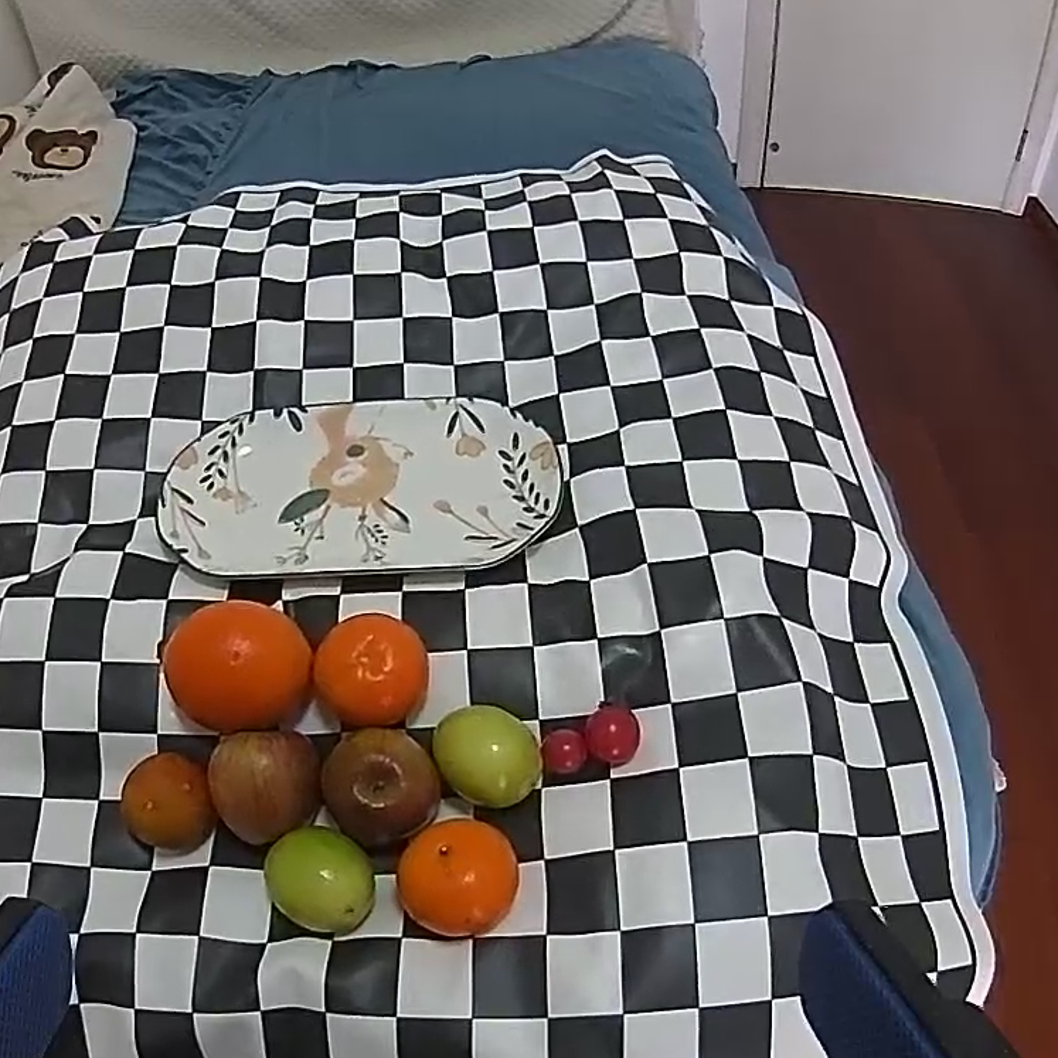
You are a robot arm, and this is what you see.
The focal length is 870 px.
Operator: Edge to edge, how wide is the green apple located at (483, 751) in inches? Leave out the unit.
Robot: 2.0
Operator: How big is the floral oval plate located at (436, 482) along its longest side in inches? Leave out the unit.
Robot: 10.9
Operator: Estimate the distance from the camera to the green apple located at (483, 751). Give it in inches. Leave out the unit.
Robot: 17.9
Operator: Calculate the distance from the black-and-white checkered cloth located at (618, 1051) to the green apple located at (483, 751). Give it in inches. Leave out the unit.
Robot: 6.7
